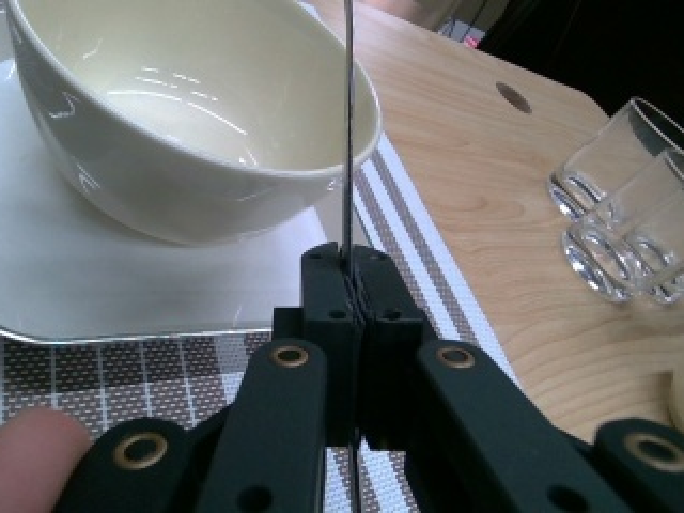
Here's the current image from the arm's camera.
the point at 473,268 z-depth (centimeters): 27.3
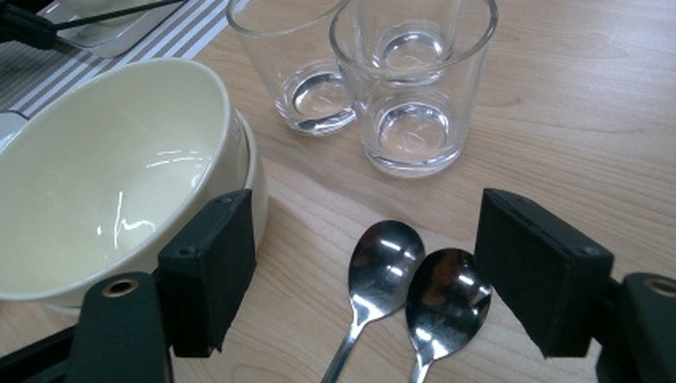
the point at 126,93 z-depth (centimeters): 18.1
